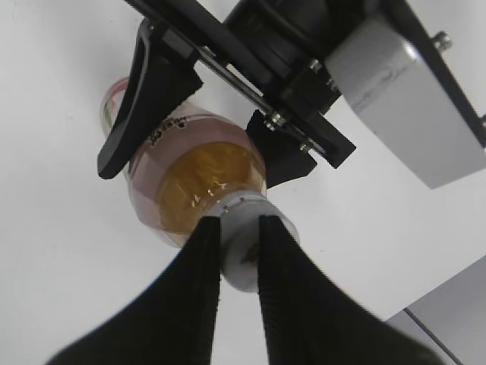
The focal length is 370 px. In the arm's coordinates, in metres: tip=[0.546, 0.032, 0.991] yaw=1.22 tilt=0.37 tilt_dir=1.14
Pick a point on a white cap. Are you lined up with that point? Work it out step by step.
White cap: pixel (244, 252)
Going straight down, the gripper lands at: (241, 247)
Offset right in the picture ≈ -0.002 m
Offset up in the picture ≈ 0.005 m
Picture right, in the arm's axes = (cos(yaw), sin(yaw)) = (cos(1.22), sin(1.22)) = (0.344, 0.939)
Picture up, in the arm's axes = (-sin(yaw), cos(yaw)) = (-0.939, 0.344)
Move = offset right × picture right + offset up × picture up = -0.002 × (0.344, 0.939) + 0.005 × (-0.939, 0.344) = (-0.005, 0.000) m
Goal = tip + move = (0.546, 0.032) + (-0.005, 0.000) = (0.541, 0.032) m
Length of the move = √((-0.005)² + 0.000²) = 0.005 m
Lined up (within 0.02 m)? 0.005 < 0.02, so yes
